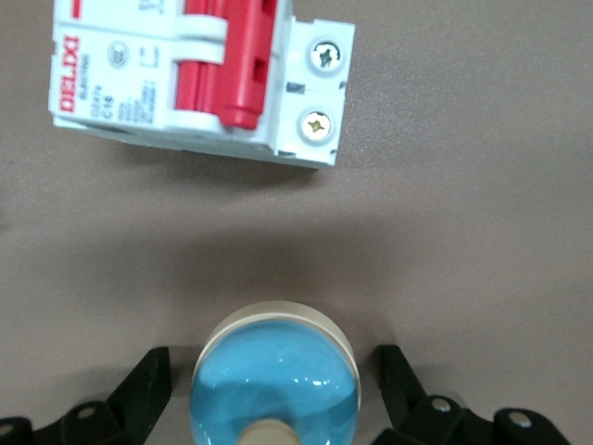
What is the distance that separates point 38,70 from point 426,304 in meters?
0.171

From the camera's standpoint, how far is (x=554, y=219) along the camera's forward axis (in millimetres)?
137

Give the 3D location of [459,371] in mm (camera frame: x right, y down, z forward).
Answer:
(65, 59, 143)

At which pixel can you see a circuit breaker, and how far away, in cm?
(199, 78), 6.9 cm

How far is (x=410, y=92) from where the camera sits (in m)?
0.132

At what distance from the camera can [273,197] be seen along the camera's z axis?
13.6cm

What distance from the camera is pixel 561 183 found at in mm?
135

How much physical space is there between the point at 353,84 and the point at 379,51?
1.5 centimetres

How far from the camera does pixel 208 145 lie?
8.9 cm

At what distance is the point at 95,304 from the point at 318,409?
0.311 ft

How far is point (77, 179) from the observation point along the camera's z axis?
13.6cm

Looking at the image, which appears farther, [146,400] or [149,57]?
[146,400]

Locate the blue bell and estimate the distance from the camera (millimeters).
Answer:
(275,384), 111 millimeters

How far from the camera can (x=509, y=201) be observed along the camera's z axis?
136mm

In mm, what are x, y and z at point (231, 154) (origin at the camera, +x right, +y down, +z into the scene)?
(-22, -23, 116)

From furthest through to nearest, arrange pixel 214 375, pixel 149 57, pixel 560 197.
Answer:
pixel 560 197 > pixel 214 375 > pixel 149 57

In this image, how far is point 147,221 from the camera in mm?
137

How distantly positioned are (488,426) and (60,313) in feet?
0.510

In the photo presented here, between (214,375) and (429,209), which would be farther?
(429,209)
